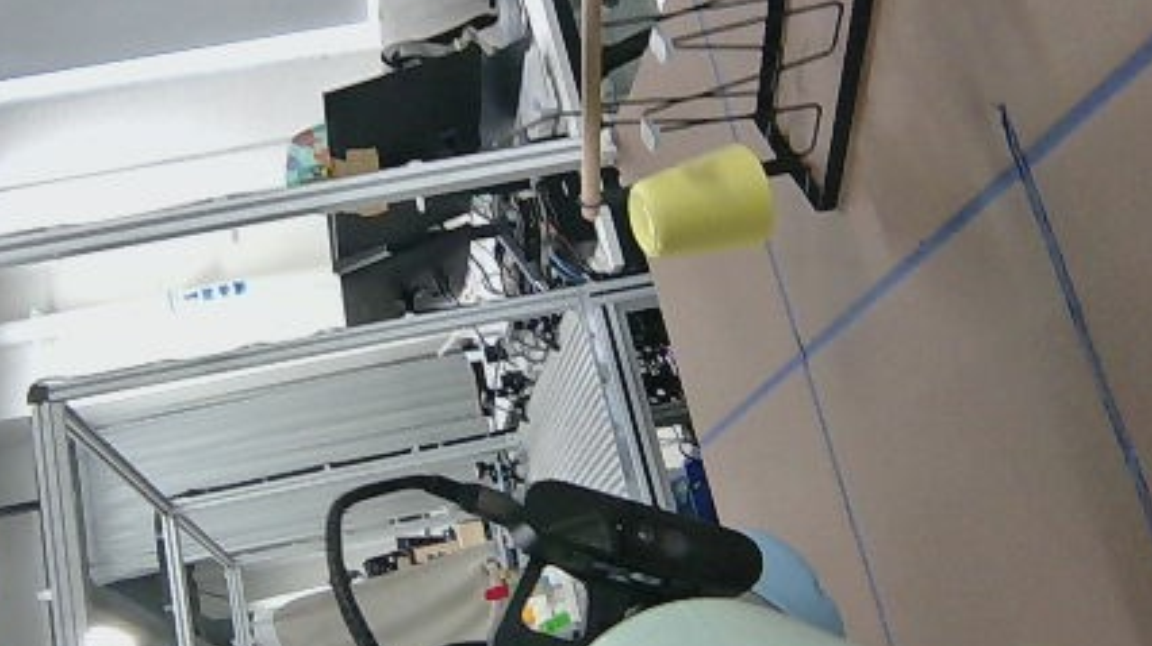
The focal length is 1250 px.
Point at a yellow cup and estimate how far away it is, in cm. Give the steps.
Position in the image: (704, 204)
Edge pixels: (631, 211), (768, 191)
Apparent span = √((768 − 631)² + (211 − 191)²) = 138 px
Real span ≈ 9.7 cm
Depth = focal length × real span ÷ apparent span = 1250 × 9.7 ÷ 138 = 87.9 cm
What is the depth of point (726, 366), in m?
1.31
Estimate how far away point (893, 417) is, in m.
0.93
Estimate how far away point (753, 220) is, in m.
0.89
